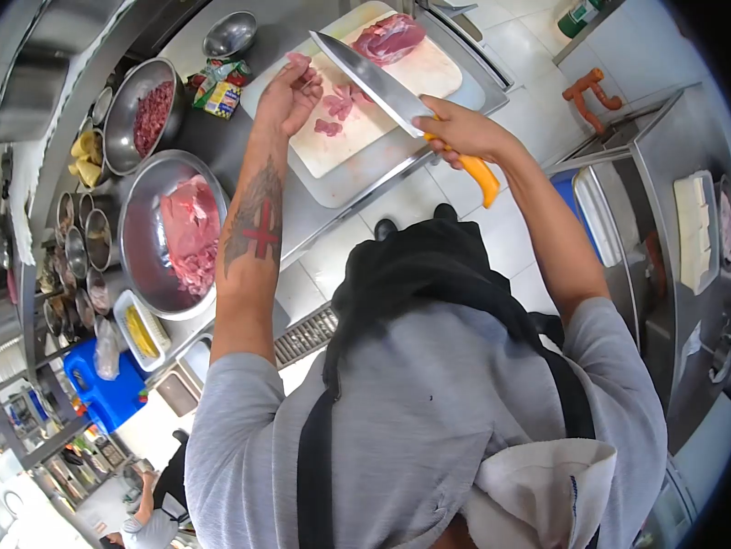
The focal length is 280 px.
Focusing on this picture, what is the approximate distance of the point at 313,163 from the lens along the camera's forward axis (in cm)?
48.1

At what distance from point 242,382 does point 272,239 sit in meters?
0.19

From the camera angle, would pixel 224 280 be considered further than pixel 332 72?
No

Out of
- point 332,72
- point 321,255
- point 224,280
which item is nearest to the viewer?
point 224,280

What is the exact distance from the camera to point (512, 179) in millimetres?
305

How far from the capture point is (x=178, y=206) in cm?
46.2

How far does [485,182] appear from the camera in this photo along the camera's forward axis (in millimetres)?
345

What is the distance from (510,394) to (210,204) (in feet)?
1.83

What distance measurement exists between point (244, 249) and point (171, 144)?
18.56 inches

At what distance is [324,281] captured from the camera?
5.011 ft

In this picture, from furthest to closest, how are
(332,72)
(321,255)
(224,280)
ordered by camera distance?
(321,255) > (332,72) > (224,280)

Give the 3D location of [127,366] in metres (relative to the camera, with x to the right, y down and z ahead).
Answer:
(-0.791, 0.307, 0.646)

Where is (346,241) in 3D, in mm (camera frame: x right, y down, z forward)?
(-97, -169, 1442)

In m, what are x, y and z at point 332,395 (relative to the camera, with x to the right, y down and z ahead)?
(-0.026, 0.098, 0.212)

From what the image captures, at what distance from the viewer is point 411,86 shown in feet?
1.40

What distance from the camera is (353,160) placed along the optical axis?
1.577 feet

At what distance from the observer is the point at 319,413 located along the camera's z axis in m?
0.20

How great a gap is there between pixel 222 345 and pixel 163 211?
1.307ft

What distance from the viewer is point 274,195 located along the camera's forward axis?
1.154ft

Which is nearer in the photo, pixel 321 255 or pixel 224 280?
pixel 224 280

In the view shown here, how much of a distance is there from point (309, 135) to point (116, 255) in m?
0.61

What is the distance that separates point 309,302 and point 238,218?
1264 millimetres
